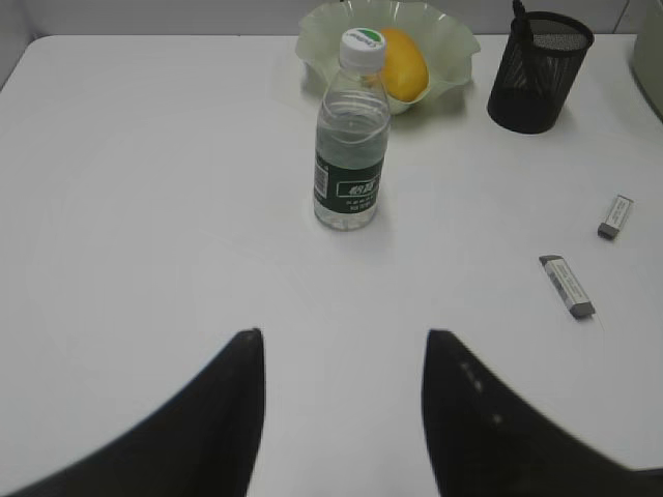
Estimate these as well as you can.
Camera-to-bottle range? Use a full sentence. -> The image puts the bottle at a depth of 38.4 centimetres.
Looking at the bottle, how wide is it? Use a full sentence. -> From the image, the width of the bottle is estimated at 5.4 centimetres.
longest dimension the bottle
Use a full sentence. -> Measured along its longest side, the bottle is about 17.2 centimetres.
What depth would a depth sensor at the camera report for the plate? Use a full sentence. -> From where the picture was taken, the plate is about 60.9 centimetres away.
